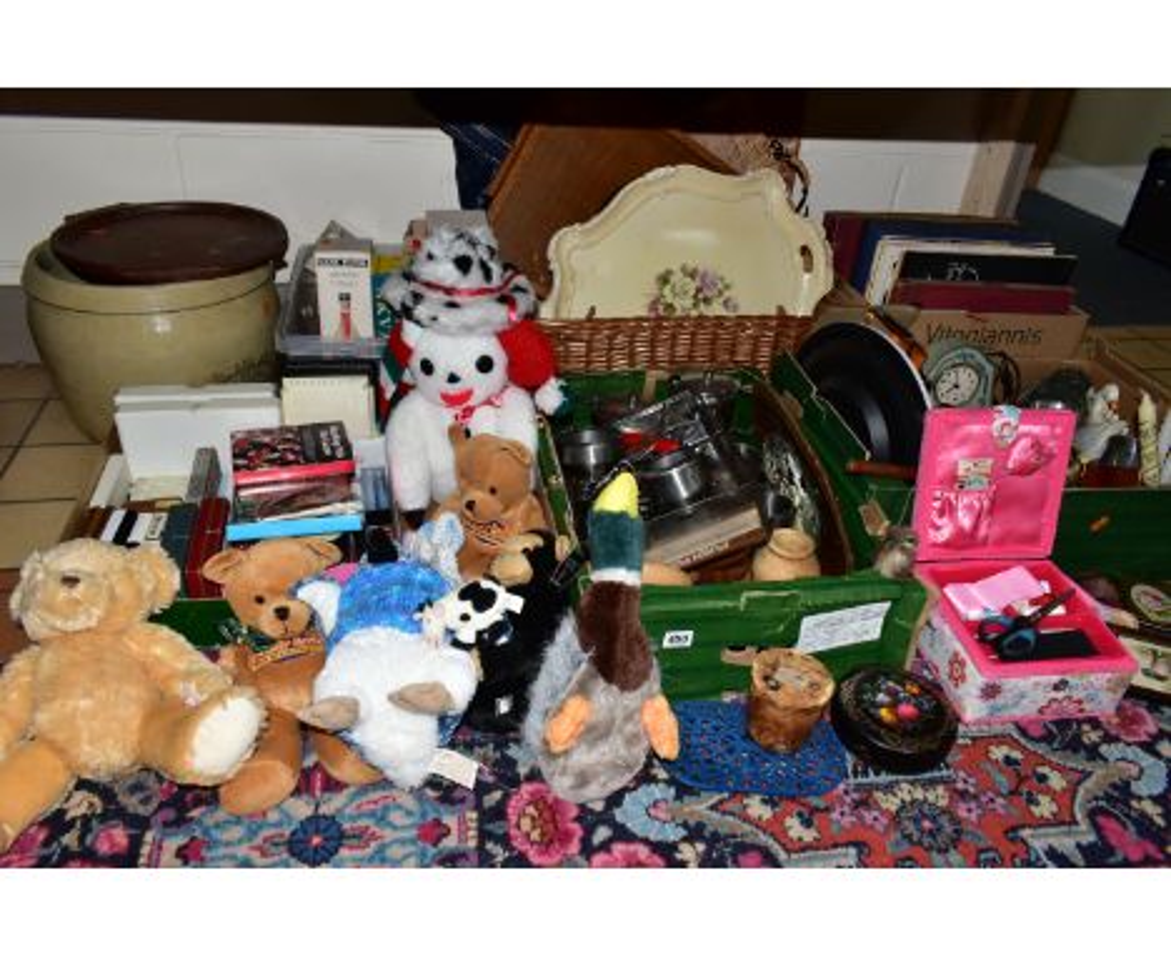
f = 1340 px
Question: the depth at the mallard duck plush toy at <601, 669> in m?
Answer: 1.48

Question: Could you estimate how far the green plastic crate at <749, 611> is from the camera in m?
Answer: 1.58

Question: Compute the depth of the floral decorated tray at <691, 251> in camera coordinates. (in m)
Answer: 2.10

